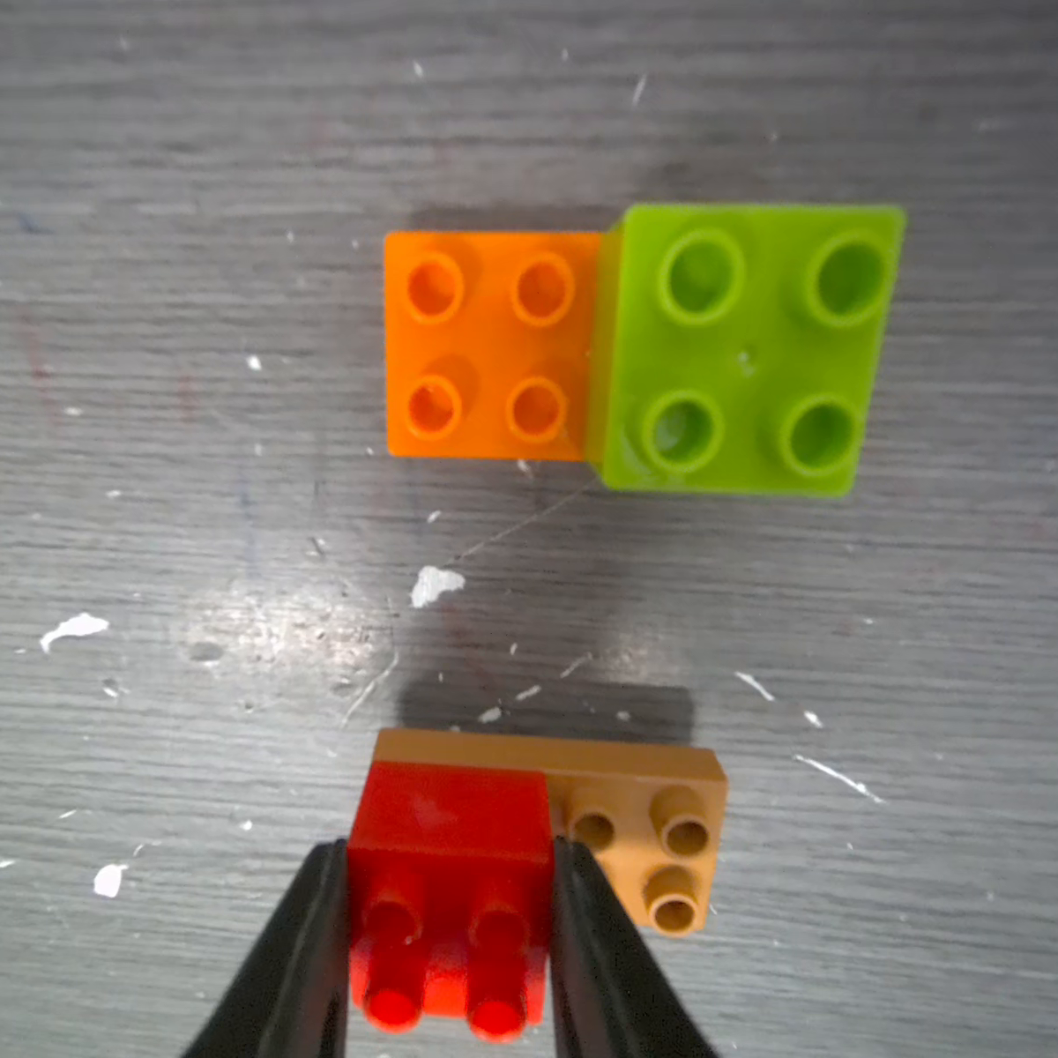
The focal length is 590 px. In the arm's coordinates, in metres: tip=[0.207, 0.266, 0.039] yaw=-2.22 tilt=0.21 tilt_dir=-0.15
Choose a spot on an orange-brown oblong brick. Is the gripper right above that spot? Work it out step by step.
Orange-brown oblong brick: pixel (653, 826)
Spot straight below the gripper: (472, 869)
Offset right in the image ~ 0.030 m
Offset up in the image ~ 0.002 m
Image right, in the arm's axes = (cos(yaw), sin(yaw)) = (cos(-2.22), sin(-2.22)) = (-0.605, -0.797)
Image up, in the arm's axes = (-sin(yaw), cos(yaw)) = (0.797, -0.605)
Move = offset right * image right + offset up * image up = 0.030 * (-0.605, -0.797) + 0.002 * (0.797, -0.605) = (-0.017, -0.025) m
Target = tip + move = (0.207, 0.266) + (-0.017, -0.025) = (0.190, 0.241) m
Distance to move = sqrt((-0.017)**2 + (-0.025)**2) = 0.030 m
Lined up (within 0.02 m)? 0.030 >= 0.02, so no
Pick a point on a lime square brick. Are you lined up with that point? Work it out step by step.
Lime square brick: pixel (748, 347)
Spot straight below the gripper: (472, 869)
Offset right in the image ~ 0.032 m
Offset up in the image ~ 0.076 m
Image right, in the arm's axes = (cos(yaw), sin(yaw)) = (cos(-2.22), sin(-2.22)) = (-0.605, -0.797)
Image up, in the arm's axes = (-sin(yaw), cos(yaw)) = (0.797, -0.605)
Move = offset right * image right + offset up * image up = 0.032 * (-0.605, -0.797) + 0.076 * (0.797, -0.605) = (0.041, -0.071) m
Target = tip + move = (0.207, 0.266) + (0.041, -0.071) = (0.248, 0.195) m
Distance to move = sqrt(0.041**2 + (-0.071)**2) = 0.082 m
Lined up (within 0.02 m)? 0.082 >= 0.02, so no
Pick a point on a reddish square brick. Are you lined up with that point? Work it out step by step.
Reddish square brick: pixel (446, 809)
Spot straight below the gripper: (472, 869)
Offset right in the image ~ -0.004 m
Offset up in the image ~ 0.010 m
Image right, in the arm's axes = (cos(yaw), sin(yaw)) = (cos(-2.22), sin(-2.22)) = (-0.605, -0.797)
Image up, in the arm's axes = (-sin(yaw), cos(yaw)) = (0.797, -0.605)
Move = offset right * image right + offset up * image up = -0.004 * (-0.605, -0.797) + 0.010 * (0.797, -0.605) = (0.010, -0.003) m
Target = tip + move = (0.207, 0.266) + (0.010, -0.003) = (0.217, 0.263) m
Distance to move = sqrt(0.010**2 + (-0.003)**2) = 0.010 m
Lined up (within 0.02 m)? 0.010 < 0.02, so yes
